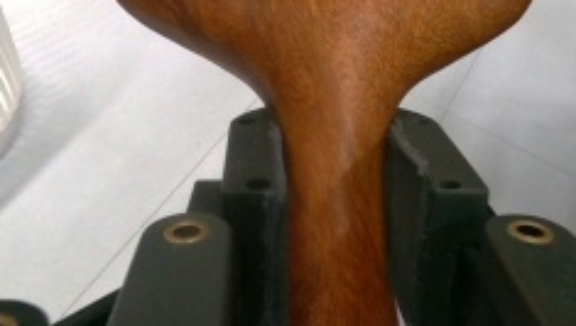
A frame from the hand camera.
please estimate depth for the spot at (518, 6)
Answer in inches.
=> 3.6
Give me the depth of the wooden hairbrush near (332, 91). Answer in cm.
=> 8.6
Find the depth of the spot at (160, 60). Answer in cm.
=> 30.3
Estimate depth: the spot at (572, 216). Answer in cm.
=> 27.2
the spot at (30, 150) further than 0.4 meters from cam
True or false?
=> False
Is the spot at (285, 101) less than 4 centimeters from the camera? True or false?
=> False
